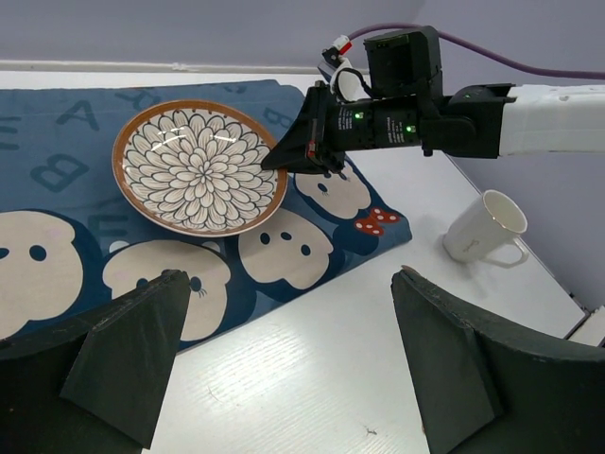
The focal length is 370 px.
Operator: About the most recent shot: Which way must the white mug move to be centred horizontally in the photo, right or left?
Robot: left
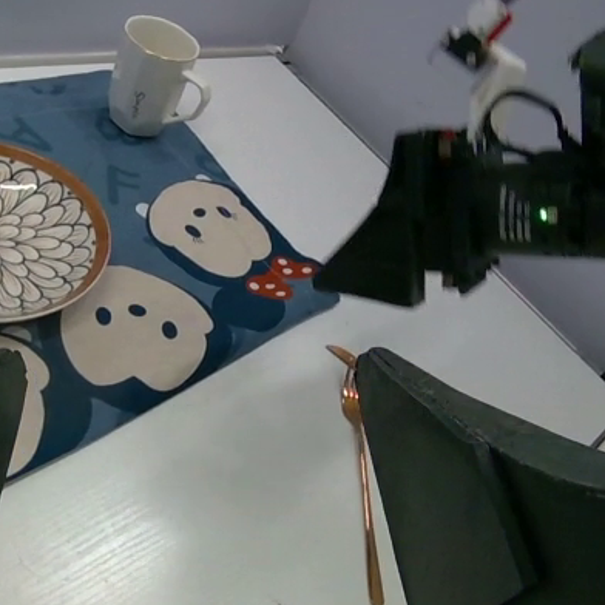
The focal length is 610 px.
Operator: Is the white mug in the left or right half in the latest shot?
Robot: left
